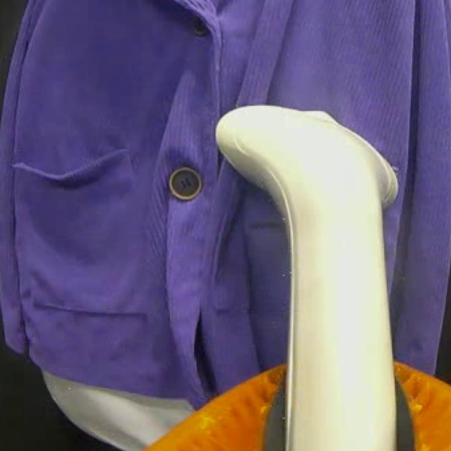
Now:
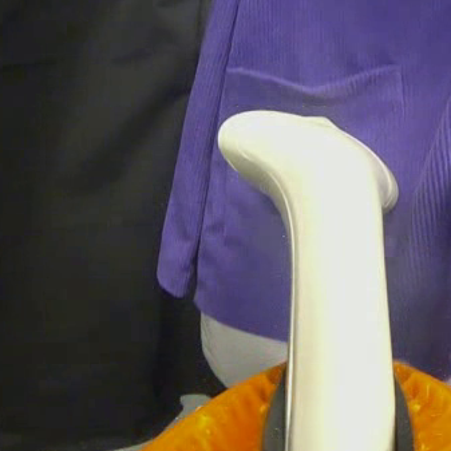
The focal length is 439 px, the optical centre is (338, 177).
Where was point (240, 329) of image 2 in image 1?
[67, 379]
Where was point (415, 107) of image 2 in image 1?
[138, 182]
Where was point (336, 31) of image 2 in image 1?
[80, 123]
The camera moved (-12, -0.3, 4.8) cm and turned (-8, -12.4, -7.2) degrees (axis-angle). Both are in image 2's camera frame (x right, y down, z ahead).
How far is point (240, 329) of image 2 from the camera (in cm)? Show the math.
In image 1: (67, 379)
Lens distortion: too large to triangulate
Depth ≈ 32.0 cm
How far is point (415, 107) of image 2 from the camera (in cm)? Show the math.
In image 1: (138, 182)
Lens distortion: too large to triangulate
Depth ≈ 26.0 cm
